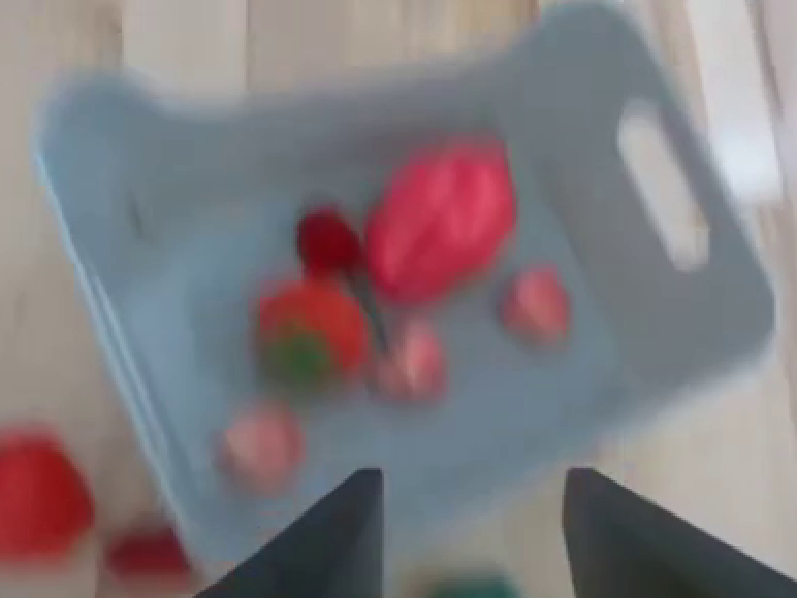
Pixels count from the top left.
claw tip to the dark red berry at (327, 236) distance (mm) = 142
left-right and up-down from the tool axis to the red toy strawberry at (5, 508) (mm; use signs: + is right and up) = (-122, -40)
